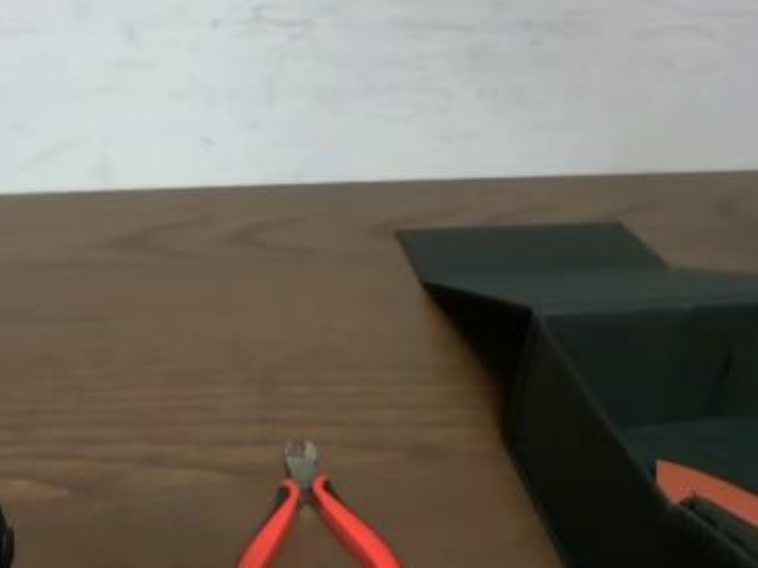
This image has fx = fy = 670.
1. From where this photo was taken, how far away is the pliers?
[A] 14.7 cm
[B] 31.5 cm
B
2. Does the pliers appear on the left or right relative to the tool tip?
[A] right
[B] left
B
